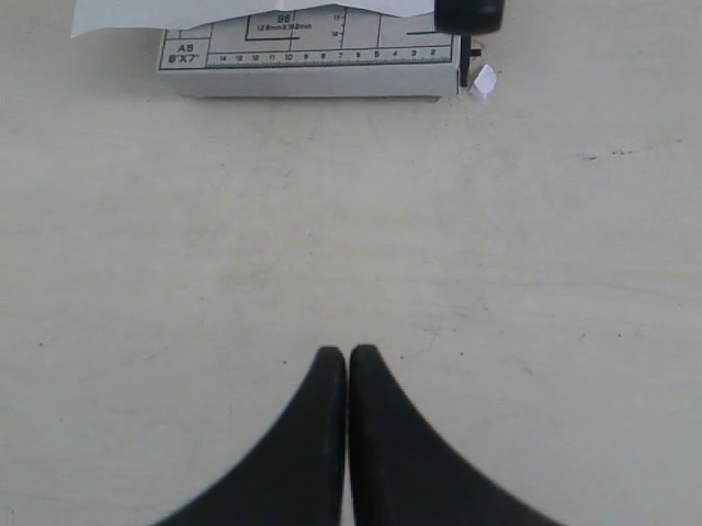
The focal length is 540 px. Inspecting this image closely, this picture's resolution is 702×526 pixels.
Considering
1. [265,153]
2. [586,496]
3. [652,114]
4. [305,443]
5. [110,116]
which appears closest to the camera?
[305,443]

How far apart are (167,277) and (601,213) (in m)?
0.252

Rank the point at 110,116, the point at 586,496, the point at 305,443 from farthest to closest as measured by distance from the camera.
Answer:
the point at 110,116 > the point at 586,496 > the point at 305,443

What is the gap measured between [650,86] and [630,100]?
0.013 meters

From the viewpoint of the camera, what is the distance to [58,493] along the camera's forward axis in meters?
0.320

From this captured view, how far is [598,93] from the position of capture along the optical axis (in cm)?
30.3

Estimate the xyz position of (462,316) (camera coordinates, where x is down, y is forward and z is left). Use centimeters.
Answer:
(4.5, 29.1, -6.3)

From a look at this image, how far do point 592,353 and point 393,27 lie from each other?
7.85 inches

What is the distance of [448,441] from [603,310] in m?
0.103

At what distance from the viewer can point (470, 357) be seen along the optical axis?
28.5 cm

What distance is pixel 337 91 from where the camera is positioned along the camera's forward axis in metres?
0.324

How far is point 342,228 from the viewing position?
12.49 inches

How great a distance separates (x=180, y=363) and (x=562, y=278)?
0.219 meters

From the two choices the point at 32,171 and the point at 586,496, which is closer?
the point at 586,496

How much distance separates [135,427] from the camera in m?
0.318

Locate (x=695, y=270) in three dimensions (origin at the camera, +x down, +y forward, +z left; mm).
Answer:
(18, 271, -173)

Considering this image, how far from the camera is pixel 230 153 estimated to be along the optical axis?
345 mm

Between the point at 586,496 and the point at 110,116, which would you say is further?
the point at 110,116

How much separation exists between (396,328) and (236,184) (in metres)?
0.134

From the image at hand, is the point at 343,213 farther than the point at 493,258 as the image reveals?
Yes

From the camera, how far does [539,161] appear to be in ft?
0.987

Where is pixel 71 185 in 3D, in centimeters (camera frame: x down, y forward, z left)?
(-3.2, 36.6, 18.3)

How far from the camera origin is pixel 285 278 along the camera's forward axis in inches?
12.51
